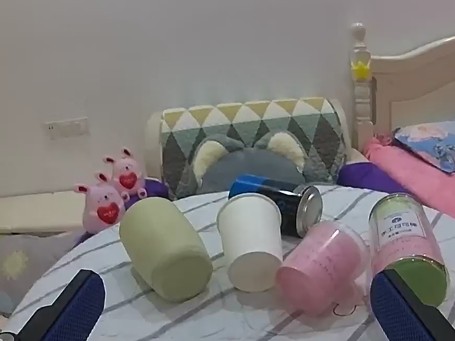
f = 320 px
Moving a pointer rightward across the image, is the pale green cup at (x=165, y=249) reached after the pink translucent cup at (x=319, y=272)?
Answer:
No
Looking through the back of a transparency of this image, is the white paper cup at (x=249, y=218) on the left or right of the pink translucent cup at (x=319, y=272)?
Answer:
Right
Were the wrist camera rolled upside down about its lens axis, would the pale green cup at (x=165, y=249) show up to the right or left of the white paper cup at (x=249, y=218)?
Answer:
Right
